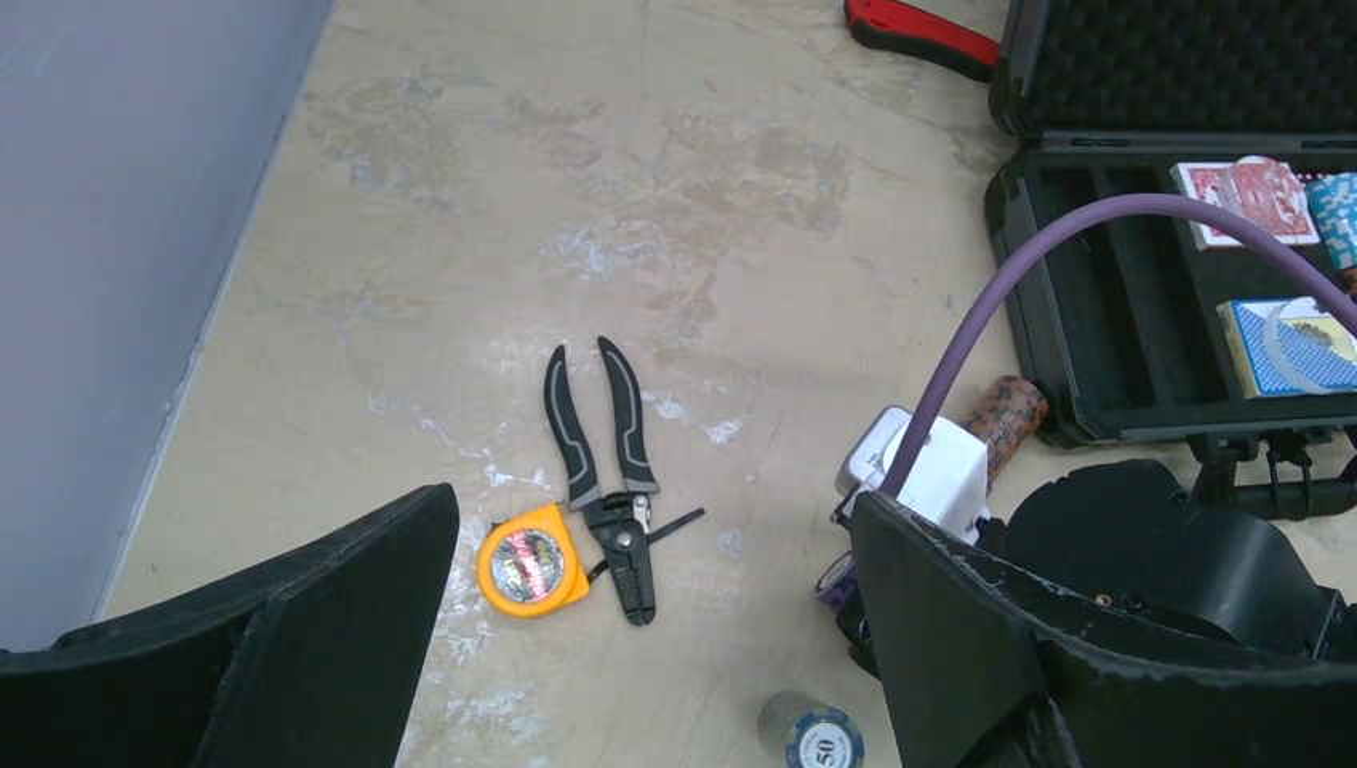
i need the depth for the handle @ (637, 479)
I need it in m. 0.420 metres.
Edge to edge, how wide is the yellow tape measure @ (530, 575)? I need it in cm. 5.4 centimetres.
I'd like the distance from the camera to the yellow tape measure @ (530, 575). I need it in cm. 38.7 centimetres.
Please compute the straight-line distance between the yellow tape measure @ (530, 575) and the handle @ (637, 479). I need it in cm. 8.3 centimetres.
